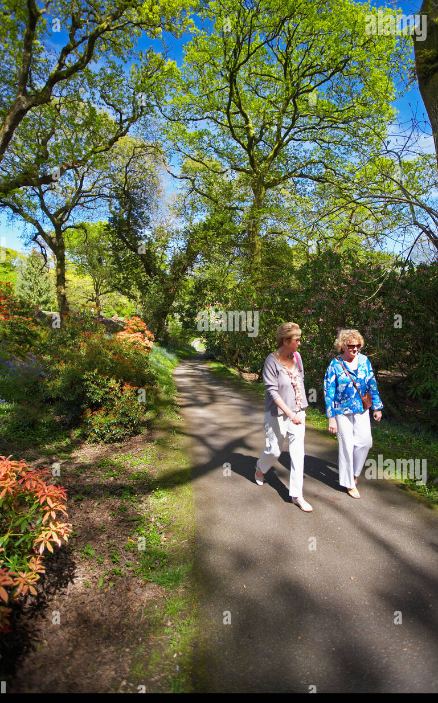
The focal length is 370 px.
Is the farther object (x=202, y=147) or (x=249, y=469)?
(x=202, y=147)

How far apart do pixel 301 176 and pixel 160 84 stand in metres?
7.66

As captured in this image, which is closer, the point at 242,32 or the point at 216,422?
the point at 216,422

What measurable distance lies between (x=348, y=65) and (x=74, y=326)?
48.0ft

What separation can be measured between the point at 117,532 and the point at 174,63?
62.1 feet

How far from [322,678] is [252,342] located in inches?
464

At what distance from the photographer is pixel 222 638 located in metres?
2.57

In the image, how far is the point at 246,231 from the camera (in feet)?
55.9

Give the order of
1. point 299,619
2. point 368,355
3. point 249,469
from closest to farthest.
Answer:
point 299,619
point 249,469
point 368,355

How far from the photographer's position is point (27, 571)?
2.55 metres

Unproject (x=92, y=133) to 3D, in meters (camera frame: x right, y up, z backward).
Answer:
(-5.49, 9.50, -16.09)

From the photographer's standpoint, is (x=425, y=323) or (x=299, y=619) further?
(x=425, y=323)

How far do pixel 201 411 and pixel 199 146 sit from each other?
1550 cm

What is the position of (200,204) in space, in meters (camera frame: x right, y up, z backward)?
(-1.01, 8.25, -20.63)

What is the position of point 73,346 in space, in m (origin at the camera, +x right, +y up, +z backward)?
(-4.04, 0.16, -10.31)

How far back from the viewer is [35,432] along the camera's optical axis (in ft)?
20.2

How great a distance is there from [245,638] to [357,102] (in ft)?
58.1

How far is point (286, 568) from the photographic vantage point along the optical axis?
323 cm

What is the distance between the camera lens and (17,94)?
9.61 m

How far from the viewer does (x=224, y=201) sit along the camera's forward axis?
1887cm

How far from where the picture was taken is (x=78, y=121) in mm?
17783

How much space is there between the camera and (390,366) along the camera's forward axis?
26.0 ft

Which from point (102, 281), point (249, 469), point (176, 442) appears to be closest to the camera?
point (249, 469)
